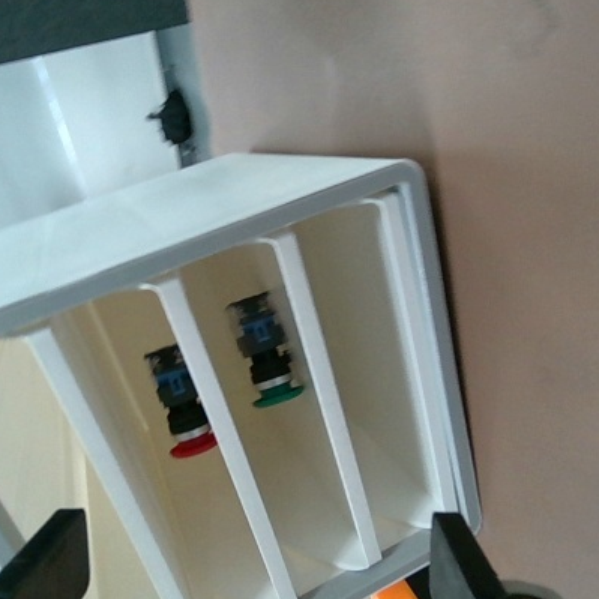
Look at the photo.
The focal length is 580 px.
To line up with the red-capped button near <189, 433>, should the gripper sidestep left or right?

left

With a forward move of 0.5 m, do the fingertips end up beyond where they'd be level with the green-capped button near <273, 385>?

yep

